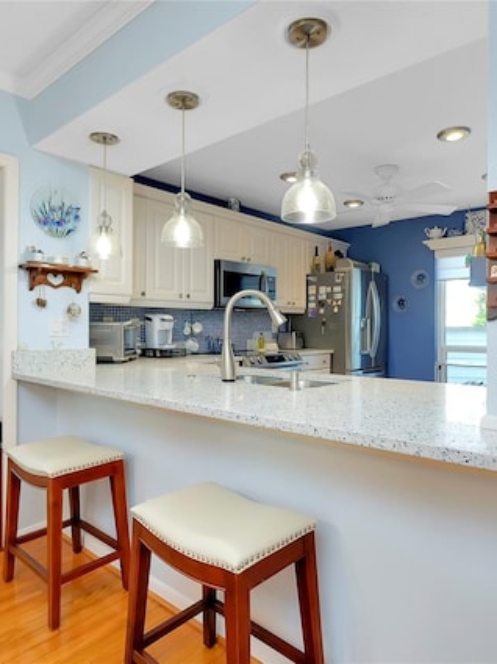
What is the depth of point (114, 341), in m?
3.14
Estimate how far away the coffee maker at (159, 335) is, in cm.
357.6
